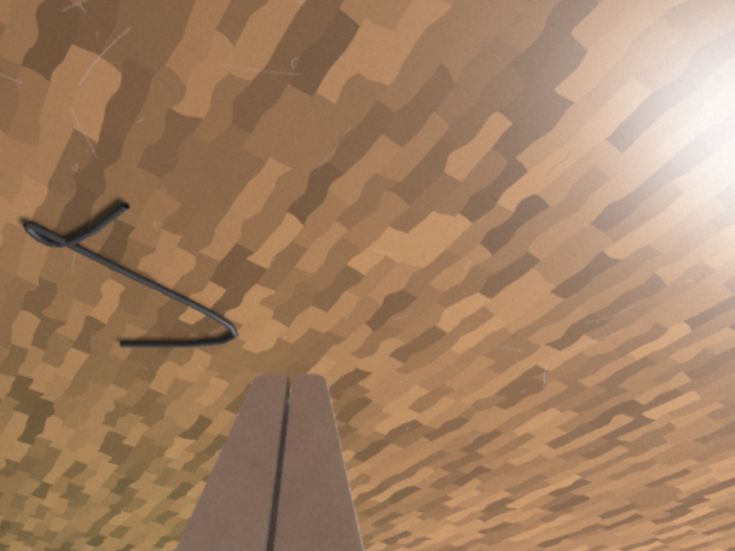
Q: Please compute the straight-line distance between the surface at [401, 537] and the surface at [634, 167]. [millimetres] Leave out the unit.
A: 398
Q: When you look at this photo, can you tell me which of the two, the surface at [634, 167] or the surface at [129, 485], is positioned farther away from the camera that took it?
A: surface at [129, 485]
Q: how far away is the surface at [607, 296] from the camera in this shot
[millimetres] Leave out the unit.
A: 276
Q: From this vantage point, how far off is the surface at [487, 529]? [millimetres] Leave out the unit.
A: 481
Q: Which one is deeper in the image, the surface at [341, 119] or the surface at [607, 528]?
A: surface at [607, 528]
